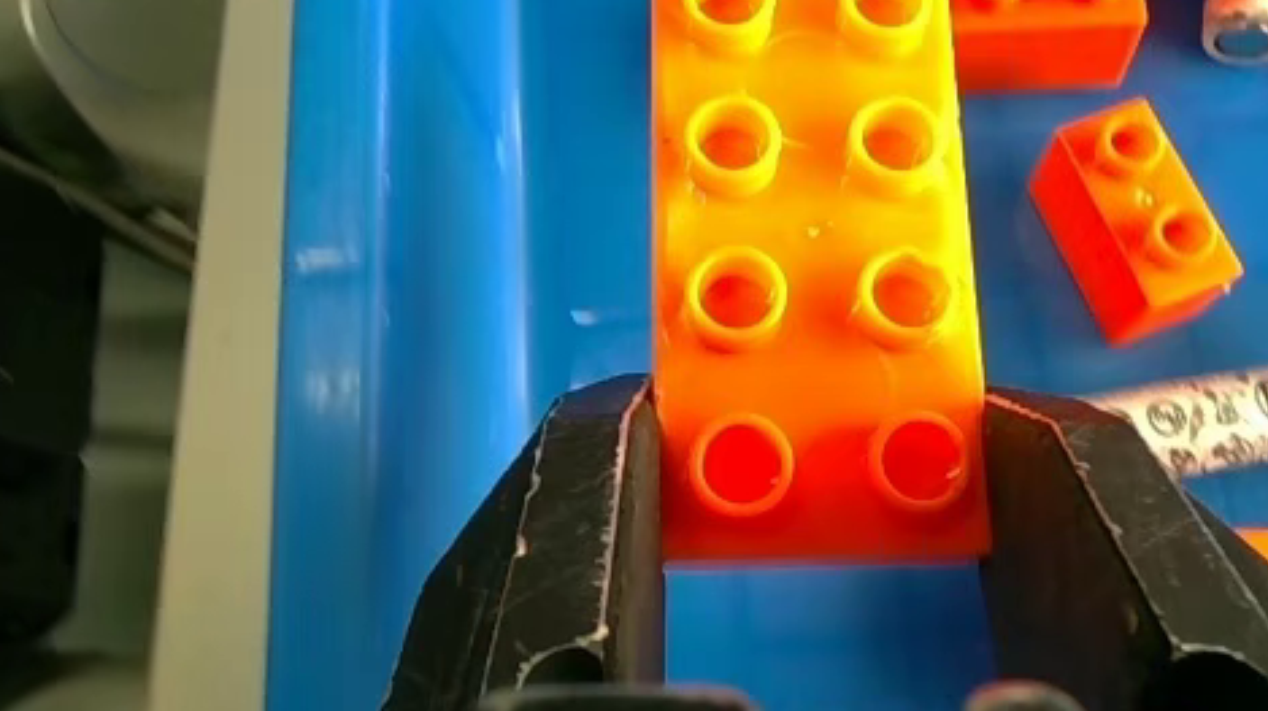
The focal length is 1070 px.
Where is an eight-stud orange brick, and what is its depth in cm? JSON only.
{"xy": [817, 260], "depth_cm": 10.0}
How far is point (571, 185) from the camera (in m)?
0.18
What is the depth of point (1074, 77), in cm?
18.0
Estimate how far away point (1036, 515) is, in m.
0.08
